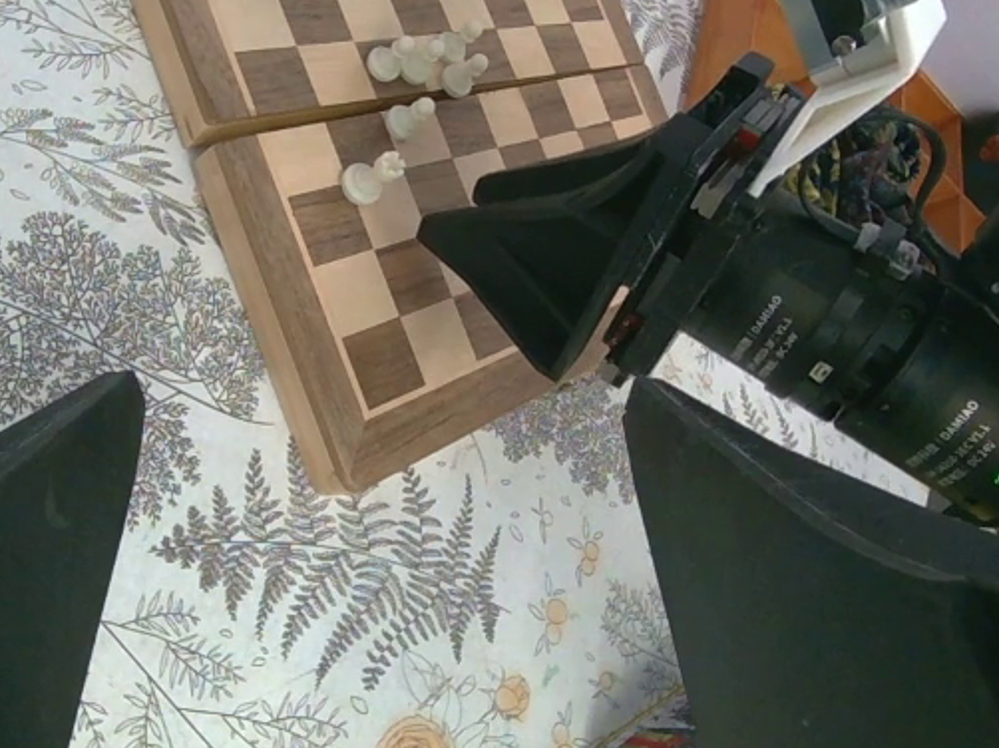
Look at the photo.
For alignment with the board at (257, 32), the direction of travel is left.
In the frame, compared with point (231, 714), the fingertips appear higher.
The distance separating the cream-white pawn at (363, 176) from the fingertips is 21.9 centimeters.
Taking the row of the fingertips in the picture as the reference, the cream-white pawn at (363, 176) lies above it.
